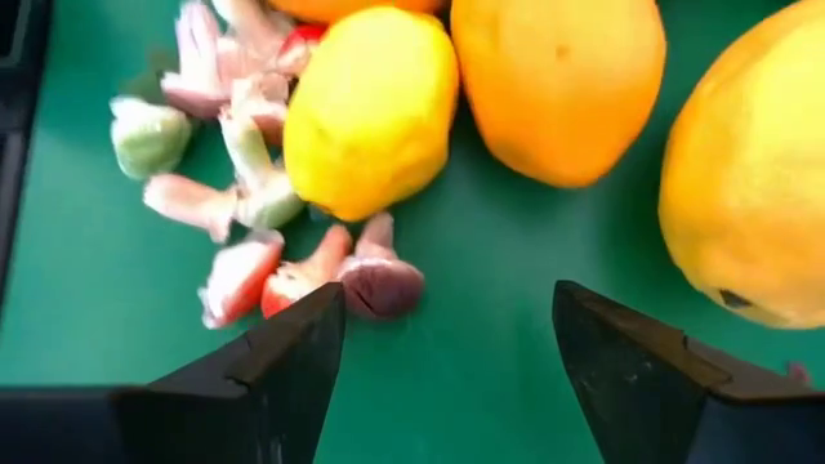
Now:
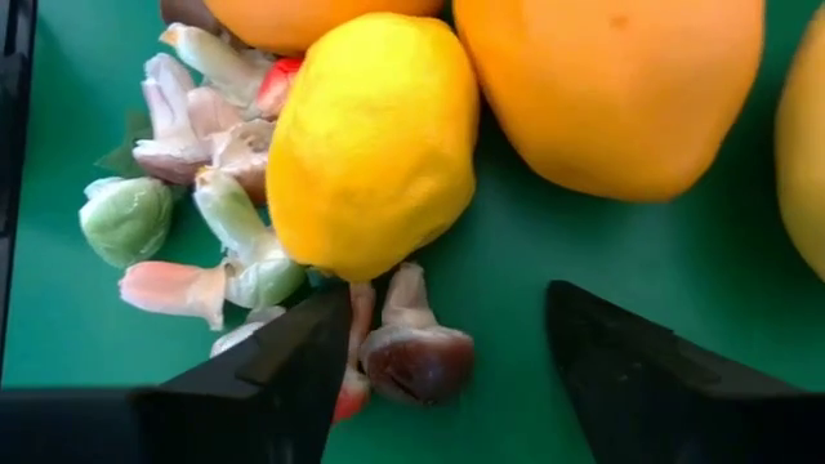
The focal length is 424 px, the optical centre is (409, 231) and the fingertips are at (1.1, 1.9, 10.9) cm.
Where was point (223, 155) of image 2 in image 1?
[242, 98]
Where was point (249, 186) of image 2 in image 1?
[263, 127]
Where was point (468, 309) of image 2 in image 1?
[426, 253]
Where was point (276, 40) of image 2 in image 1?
[300, 8]
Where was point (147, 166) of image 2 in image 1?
[173, 97]
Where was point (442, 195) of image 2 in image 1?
[423, 161]
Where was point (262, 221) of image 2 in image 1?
[270, 158]
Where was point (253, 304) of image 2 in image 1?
[255, 225]
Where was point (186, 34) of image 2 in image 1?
out of view
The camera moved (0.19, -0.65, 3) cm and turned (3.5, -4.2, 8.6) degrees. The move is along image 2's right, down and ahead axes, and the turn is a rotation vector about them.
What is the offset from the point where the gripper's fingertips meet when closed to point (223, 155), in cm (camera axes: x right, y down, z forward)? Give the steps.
Same point in image 1: (242, 98)
Lens distortion: small
Corrected for the turn = (242, 98) rotated by (-3.5, 4.2, -8.6) degrees = (264, 152)
Disparity in x = 264 − 223 = 41 px
Pixels from centre = 264 − 409 = -145 px
Depth = (focal length × move right − pixels from centre × move ahead) / disparity = (424 × 0.19 − (-145) × 3) / 41 = (80.56 − (-435)) / 41 = 515.56 / 41 = 12.6 cm
Right of the camera = (x − centre x) × depth / focal length = (223 − 409) × 12.6 / 424 = -5.5 cm
Down from the camera = (y − centre y) × depth / focal length = (155 − 231) × 12.6 / 424 = -2.3 cm
Offset = (right, down, depth) − fingertips = (-5.5, -2.3, 12.6) − (1.1, 1.9, 10.9) = (-6.6, -4.2, 1.7) cm
Would closing now pinch that exact spot? no
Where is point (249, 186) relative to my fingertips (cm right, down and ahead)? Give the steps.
Same point in image 1: (263, 127)
Lens distortion: small
Corrected for the turn = (263, 127) rotated by (-3.5, 4.2, -8.6) degrees = (287, 176)
Disparity in x = 287 − 249 = 38 px
Pixels from centre = 287 − 409 = -122 px
Depth = (focal length × move right − pixels from centre × move ahead) / disparity = (424 × 0.19 − (-122) × 3) / 38 = (80.56 − (-366)) / 38 = 446.56 / 38 = 11.8 cm
Right of the camera = (x − centre x) × depth / focal length = (249 − 409) × 11.8 / 424 = -4.5 cm
Down from the camera = (y − centre y) × depth / focal length = (186 − 231) × 11.8 / 424 = -1.3 cm
Offset = (right, down, depth) − fingertips = (-4.5, -1.3, 11.8) − (1.1, 1.9, 10.9) = (-5.6, -3.2, 0.9) cm
Would closing now pinch that exact spot? no
